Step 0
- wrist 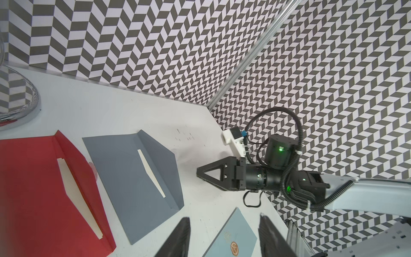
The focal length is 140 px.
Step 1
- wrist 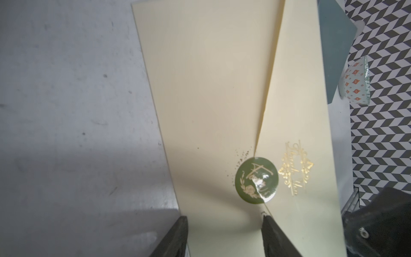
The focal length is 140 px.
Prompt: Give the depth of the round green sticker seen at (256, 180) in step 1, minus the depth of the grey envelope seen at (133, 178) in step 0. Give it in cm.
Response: -22.4 cm

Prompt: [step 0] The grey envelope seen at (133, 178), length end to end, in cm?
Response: 22.5 cm

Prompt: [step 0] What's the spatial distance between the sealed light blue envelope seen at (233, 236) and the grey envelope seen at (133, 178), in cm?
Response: 30.5 cm

